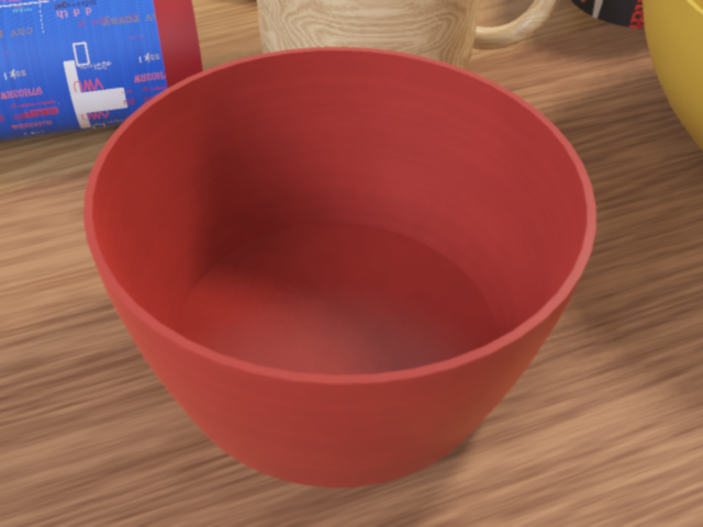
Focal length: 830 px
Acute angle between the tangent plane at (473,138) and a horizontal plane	80 deg
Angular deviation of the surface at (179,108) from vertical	4 deg
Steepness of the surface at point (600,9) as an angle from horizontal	82 deg
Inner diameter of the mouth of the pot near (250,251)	13.3 centimetres
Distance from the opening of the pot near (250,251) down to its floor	6.5 centimetres
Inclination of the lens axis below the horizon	46 deg
